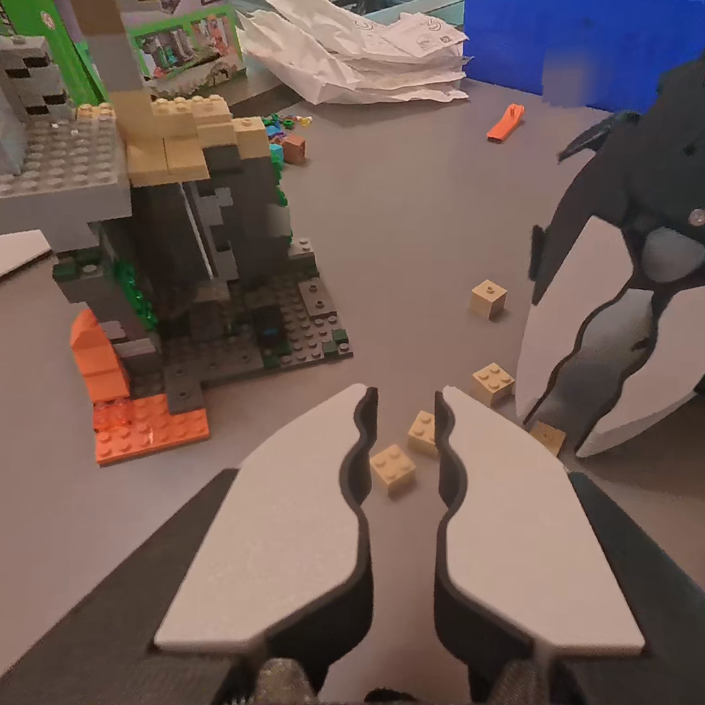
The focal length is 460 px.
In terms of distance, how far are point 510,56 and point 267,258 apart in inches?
17.38

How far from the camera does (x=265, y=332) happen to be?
0.859 feet

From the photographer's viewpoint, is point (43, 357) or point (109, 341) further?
point (43, 357)

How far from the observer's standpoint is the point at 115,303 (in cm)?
22.7

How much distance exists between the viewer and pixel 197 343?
0.27 meters

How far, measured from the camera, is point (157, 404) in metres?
0.24

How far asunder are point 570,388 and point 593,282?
0.07 m

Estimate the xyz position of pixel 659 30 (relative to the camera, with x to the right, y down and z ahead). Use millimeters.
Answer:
(301, -306, 469)

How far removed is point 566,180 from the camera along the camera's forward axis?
16.25 inches

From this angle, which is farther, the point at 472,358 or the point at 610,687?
the point at 472,358

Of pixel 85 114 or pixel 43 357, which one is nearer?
pixel 85 114

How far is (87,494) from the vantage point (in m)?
0.21

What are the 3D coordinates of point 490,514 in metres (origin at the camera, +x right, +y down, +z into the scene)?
(0.025, 0.029, 0.077)

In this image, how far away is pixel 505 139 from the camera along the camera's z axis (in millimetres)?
476

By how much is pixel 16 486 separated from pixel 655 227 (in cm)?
28.4

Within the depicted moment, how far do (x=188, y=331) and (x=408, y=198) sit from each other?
0.21 m

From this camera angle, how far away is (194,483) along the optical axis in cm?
21.0
